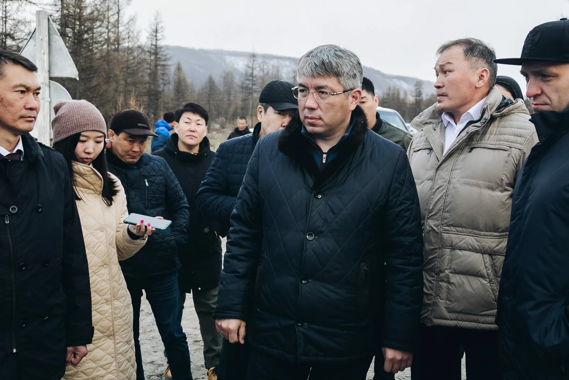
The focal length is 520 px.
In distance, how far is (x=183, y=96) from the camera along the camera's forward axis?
70290mm

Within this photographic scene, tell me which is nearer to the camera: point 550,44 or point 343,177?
point 550,44

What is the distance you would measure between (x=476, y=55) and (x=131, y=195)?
253cm

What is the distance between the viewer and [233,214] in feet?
8.91

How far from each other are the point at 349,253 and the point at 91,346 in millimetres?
1543

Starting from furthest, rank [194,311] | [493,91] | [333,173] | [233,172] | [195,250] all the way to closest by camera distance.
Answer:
1. [194,311]
2. [195,250]
3. [233,172]
4. [493,91]
5. [333,173]

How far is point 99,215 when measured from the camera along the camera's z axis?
305 cm

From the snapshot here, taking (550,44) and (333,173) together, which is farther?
(333,173)

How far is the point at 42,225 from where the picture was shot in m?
2.35

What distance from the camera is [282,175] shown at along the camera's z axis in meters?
2.56

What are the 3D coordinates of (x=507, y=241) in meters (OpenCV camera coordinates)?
(1.01, 0.23, 2.29)

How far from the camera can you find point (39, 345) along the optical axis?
233cm

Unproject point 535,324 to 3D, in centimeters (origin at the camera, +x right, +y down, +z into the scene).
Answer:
(96, 52, 195)

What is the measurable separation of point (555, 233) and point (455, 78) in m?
1.26

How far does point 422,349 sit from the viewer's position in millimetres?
2966

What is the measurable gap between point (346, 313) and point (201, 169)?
111 inches

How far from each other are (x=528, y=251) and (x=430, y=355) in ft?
3.81

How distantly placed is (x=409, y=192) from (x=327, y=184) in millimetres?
412

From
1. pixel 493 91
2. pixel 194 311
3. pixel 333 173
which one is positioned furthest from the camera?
pixel 194 311

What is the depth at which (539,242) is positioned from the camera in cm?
198

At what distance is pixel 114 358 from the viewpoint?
295 centimetres

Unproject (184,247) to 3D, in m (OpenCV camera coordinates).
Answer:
(-0.85, 0.49, 4.45)
